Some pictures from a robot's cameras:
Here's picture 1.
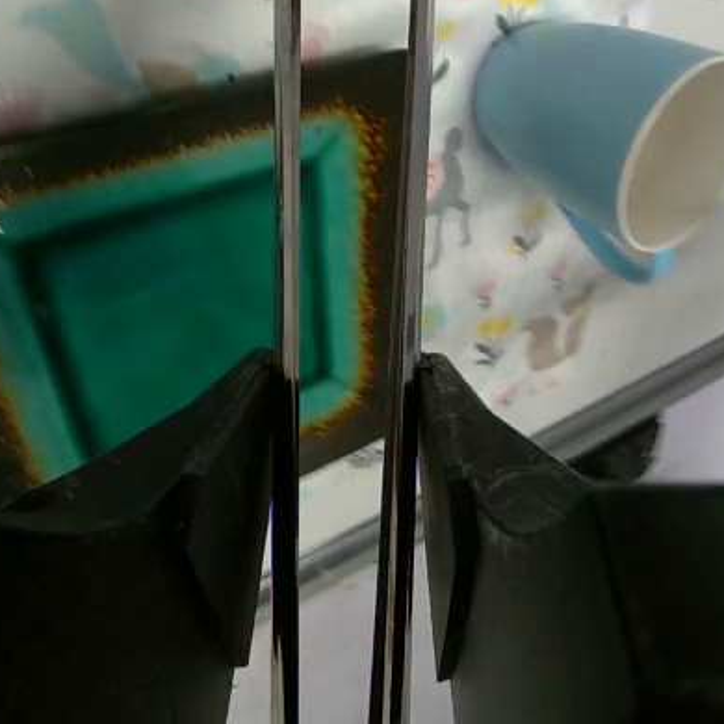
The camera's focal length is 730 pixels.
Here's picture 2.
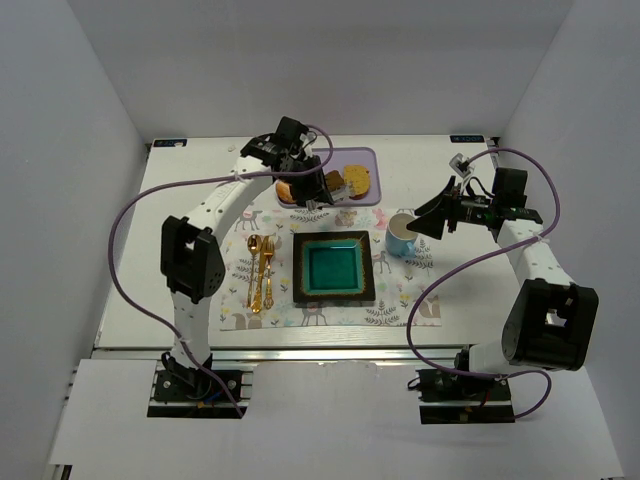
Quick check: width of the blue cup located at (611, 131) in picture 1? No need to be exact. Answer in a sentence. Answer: The physical width of the blue cup located at (611, 131) in picture 1 comes out to 8 cm.
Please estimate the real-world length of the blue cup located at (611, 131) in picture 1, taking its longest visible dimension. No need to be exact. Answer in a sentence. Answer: Along its longest axis, the blue cup located at (611, 131) in picture 1 measures 12 cm.
